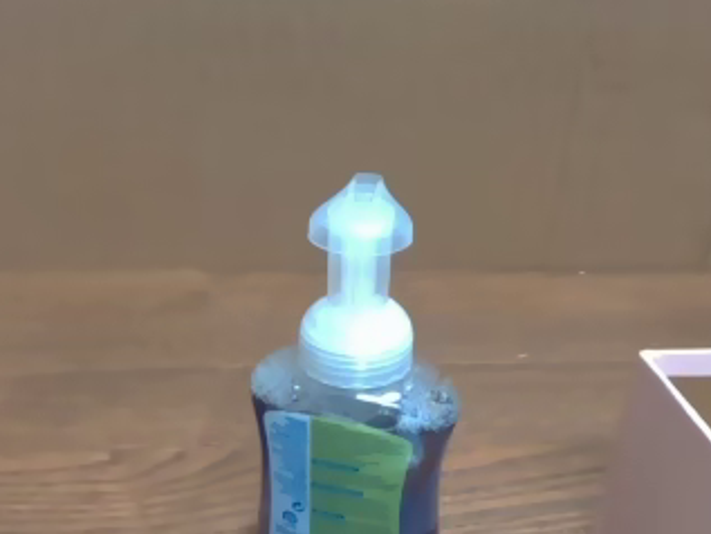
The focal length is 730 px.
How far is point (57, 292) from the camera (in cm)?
56.6
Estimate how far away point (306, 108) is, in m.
0.549
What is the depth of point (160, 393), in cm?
44.7
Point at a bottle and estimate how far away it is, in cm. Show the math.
Location: (357, 411)
Edge pixels: (252, 389), (451, 389)
Apparent size = 451 − 252 = 199 px
Actual size ≈ 7.5 cm
Distance from the camera = focal length × actual size / apparent size = 730 × 7.5 / 199 = 27.5 cm
